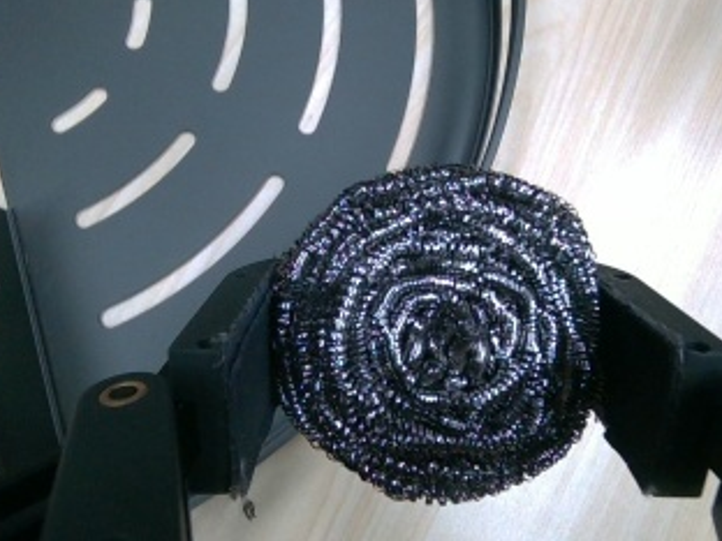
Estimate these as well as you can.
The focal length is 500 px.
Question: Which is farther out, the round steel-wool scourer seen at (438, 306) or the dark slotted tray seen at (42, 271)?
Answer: Probably the dark slotted tray.

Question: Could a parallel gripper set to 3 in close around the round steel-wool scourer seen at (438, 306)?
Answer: yep

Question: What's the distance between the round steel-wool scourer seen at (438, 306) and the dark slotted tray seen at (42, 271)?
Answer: roughly 17.8 cm

